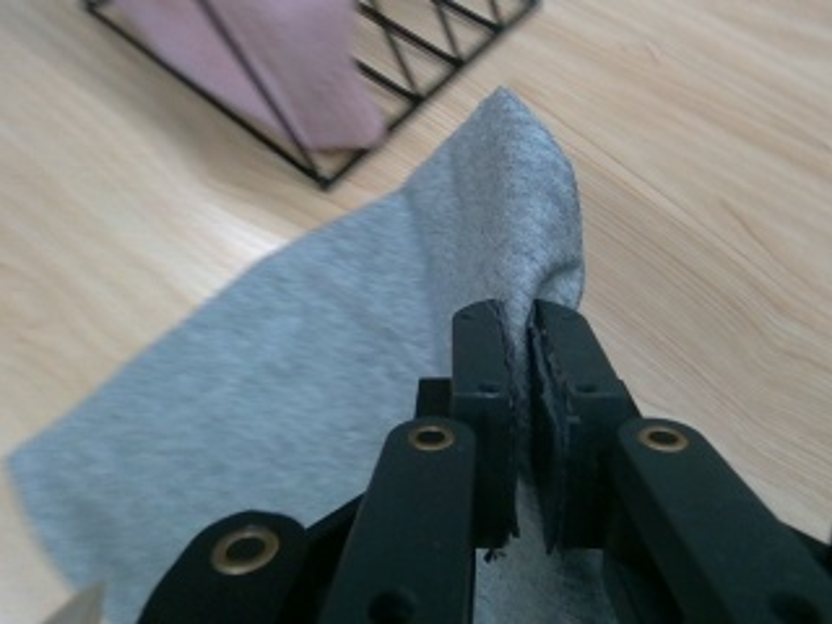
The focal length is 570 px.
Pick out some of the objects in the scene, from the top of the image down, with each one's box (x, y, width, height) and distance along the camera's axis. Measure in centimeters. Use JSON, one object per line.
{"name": "pink cloth", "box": [114, 0, 271, 151], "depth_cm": 20.9}
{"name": "black wire basket", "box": [86, 0, 452, 190], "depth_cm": 28.7}

